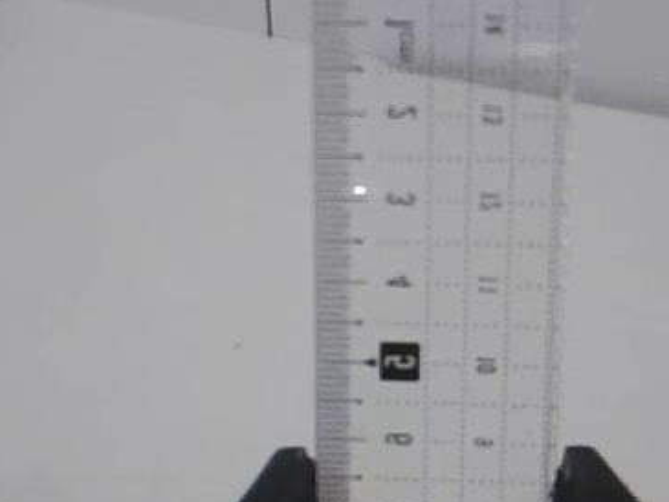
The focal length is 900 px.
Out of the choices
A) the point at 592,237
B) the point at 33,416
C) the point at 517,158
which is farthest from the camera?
the point at 592,237

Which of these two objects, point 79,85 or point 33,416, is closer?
point 33,416

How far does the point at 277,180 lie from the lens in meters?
0.641

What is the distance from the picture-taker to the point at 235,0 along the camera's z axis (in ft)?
2.858

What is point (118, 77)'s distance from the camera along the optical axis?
0.796 m

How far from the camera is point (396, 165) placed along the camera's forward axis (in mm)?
108

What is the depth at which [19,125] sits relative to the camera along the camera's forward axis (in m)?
0.717

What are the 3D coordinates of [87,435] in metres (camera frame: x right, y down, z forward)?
(-0.114, 0.086, 0.432)

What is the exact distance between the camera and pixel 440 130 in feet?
0.353

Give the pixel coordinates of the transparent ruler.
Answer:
[438, 211]

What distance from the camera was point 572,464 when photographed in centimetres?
10.5

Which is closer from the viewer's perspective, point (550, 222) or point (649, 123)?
point (550, 222)

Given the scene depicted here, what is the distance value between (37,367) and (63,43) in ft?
1.537

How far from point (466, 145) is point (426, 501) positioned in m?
0.045

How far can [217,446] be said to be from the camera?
423 millimetres

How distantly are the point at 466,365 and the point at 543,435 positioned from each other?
14 mm

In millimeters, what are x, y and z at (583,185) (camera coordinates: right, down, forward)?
(177, -47, 628)
